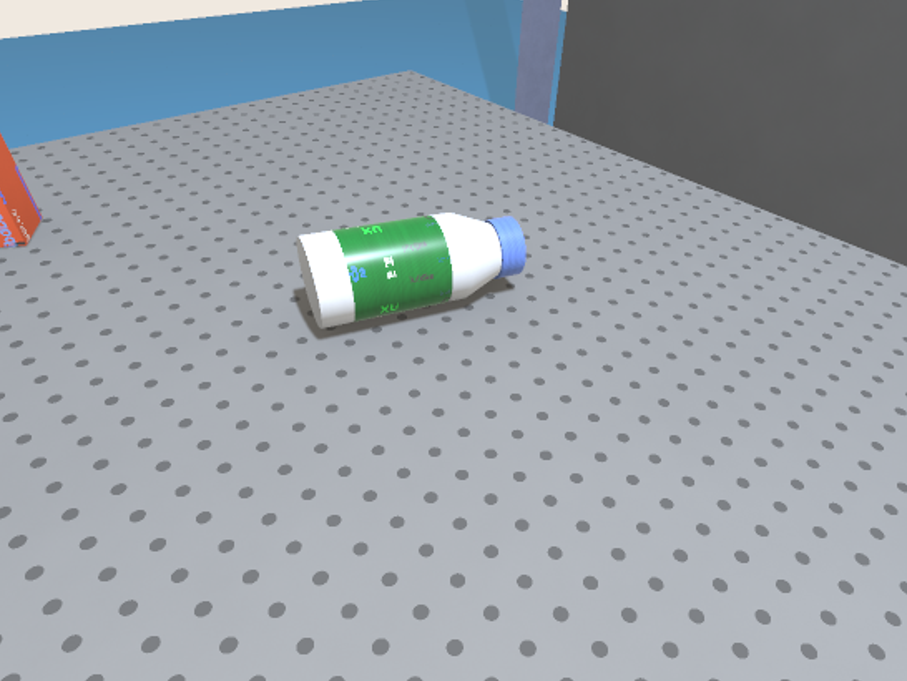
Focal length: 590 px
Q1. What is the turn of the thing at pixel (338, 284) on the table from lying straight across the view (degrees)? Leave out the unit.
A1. 22

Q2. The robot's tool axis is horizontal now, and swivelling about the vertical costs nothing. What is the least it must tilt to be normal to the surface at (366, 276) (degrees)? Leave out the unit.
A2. 28

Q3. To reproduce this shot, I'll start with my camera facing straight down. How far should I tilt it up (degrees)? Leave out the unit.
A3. 52

